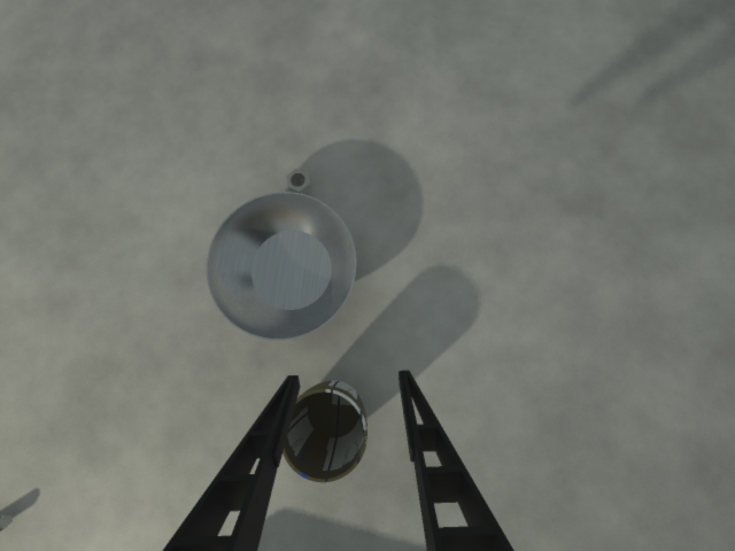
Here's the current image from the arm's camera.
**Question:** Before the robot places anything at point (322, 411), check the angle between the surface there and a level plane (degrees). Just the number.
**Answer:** 0

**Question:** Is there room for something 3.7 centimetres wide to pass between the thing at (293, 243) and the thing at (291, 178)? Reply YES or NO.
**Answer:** NO

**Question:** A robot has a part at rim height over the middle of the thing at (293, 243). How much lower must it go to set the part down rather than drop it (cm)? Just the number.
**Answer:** 2.5

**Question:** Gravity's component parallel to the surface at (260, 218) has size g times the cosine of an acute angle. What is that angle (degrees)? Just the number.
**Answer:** 39

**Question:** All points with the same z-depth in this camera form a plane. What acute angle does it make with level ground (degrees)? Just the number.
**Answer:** 8

